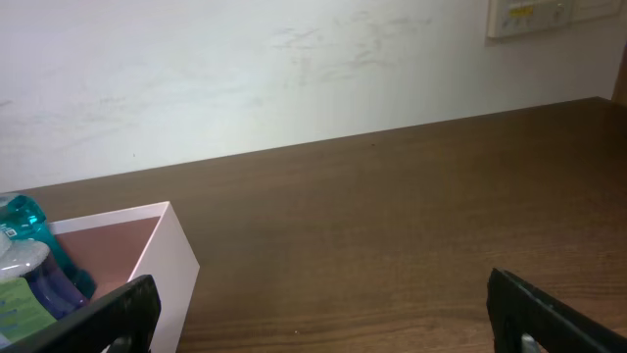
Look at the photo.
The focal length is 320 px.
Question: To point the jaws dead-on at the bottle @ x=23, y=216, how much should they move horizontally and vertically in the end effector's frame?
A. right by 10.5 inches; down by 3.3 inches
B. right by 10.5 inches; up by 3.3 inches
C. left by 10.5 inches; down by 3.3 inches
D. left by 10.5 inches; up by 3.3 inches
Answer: C

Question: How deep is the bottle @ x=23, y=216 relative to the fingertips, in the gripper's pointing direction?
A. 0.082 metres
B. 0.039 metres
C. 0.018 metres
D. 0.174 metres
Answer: D

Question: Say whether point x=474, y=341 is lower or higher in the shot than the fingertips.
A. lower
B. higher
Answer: A

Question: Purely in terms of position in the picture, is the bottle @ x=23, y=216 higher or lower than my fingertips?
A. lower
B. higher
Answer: B

